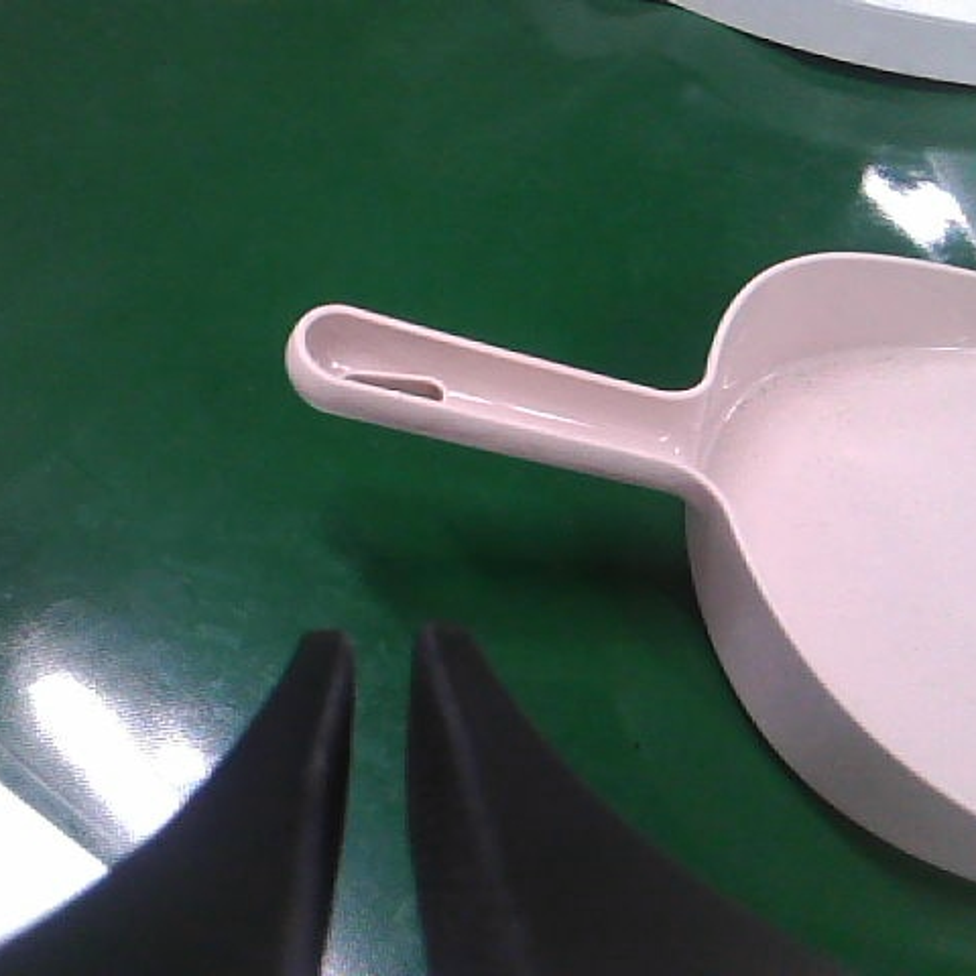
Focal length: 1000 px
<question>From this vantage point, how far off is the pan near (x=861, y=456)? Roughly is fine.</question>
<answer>The pan near (x=861, y=456) sits about 36 cm away.</answer>
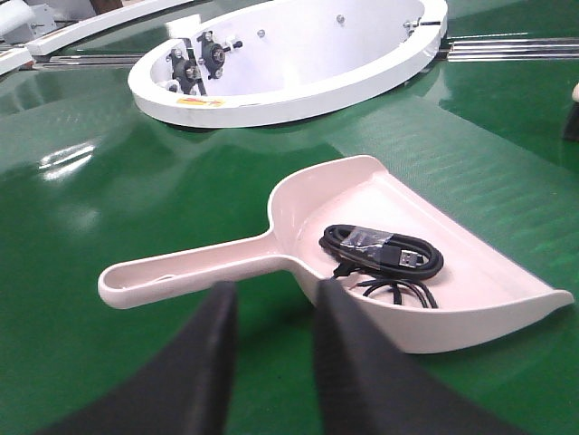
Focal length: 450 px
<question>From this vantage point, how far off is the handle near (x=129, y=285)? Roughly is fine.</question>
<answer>The handle near (x=129, y=285) sits about 28 cm away.</answer>
